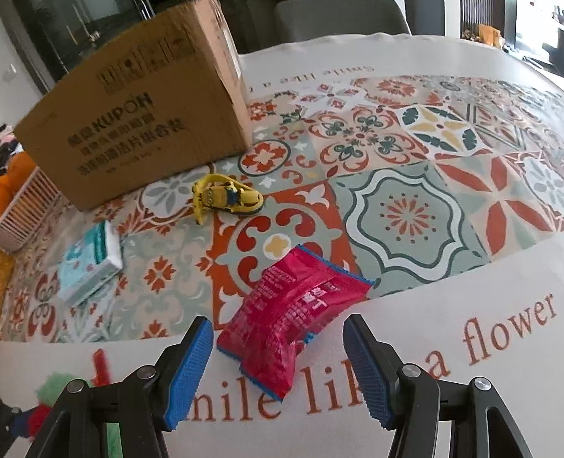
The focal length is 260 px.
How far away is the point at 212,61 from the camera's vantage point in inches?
6.36

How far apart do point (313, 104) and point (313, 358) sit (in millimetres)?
264

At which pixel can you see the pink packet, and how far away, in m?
(294, 312), 0.113 m

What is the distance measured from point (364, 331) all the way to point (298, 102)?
10.72 inches

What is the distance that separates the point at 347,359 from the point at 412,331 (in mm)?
39

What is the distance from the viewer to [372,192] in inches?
7.19

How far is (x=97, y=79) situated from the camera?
5.69 inches

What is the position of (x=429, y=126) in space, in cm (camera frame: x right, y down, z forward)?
(14.8, -10.6, 21.9)

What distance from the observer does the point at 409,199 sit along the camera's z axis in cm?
17.2

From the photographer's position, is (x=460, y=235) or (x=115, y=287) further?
(x=115, y=287)

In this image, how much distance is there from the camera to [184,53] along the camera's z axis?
0.150 meters

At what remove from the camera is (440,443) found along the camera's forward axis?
80mm

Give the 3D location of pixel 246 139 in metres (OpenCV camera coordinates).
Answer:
(-0.032, -0.082, 0.228)

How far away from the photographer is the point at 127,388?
59 mm

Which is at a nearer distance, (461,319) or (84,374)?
(461,319)

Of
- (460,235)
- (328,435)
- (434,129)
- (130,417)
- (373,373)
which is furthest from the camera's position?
(434,129)

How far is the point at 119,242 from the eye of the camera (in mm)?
211

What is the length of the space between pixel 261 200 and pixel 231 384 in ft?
0.412
